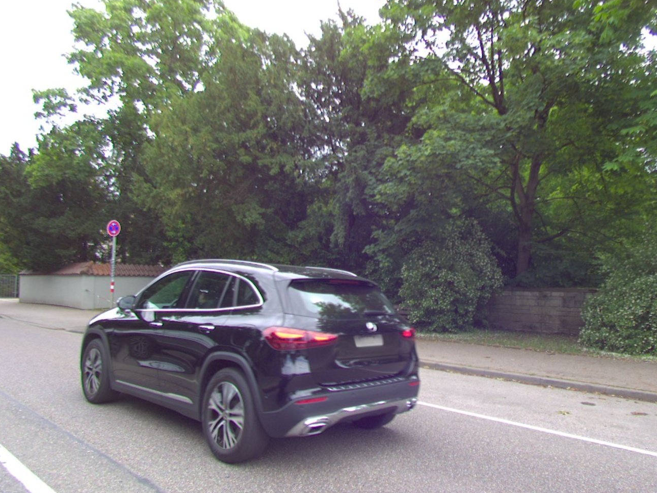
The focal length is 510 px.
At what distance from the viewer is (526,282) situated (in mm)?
14404

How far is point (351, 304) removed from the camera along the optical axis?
3.37m

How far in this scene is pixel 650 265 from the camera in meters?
10.5

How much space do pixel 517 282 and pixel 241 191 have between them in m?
9.41

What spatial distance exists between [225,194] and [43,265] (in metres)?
12.5

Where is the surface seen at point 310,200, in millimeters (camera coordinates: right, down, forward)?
(-624, -1718, 19631)

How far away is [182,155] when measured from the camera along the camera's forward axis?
15476mm

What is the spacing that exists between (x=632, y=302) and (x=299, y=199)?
11.5 meters

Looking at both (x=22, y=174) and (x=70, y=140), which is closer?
(x=70, y=140)

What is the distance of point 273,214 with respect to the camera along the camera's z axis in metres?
17.2

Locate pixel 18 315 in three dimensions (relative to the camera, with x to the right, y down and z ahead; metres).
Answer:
(-11.57, 2.55, 20.51)

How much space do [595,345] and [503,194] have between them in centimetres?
610

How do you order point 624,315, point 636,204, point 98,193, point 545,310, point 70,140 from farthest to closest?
1. point 98,193
2. point 70,140
3. point 636,204
4. point 545,310
5. point 624,315

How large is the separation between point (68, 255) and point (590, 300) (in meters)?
21.4

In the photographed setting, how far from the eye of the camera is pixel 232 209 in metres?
17.6

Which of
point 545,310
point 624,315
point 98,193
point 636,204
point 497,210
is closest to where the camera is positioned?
point 624,315

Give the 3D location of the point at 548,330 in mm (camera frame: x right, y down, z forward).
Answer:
(6260, 2317, 13809)

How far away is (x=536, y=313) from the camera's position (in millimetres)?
14426

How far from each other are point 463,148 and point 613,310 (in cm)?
473

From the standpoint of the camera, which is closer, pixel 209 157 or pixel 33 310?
pixel 209 157

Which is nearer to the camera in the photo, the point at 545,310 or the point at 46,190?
the point at 545,310

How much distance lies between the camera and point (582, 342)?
37.1ft

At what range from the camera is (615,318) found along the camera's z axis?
10.0 metres
